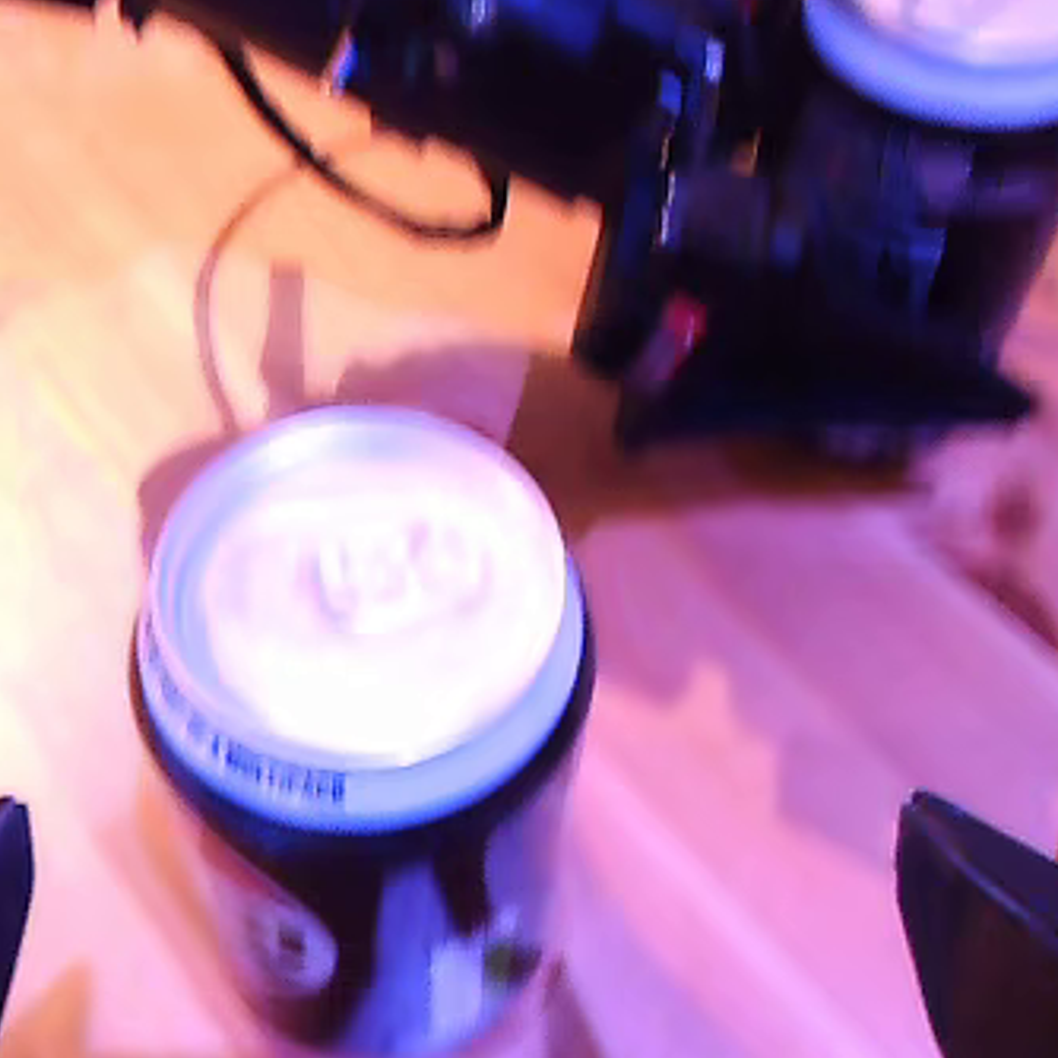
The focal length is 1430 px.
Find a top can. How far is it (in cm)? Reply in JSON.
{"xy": [362, 625], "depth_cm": 18.3}
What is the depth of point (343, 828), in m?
0.178
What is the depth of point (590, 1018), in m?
0.266
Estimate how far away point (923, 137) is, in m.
0.257
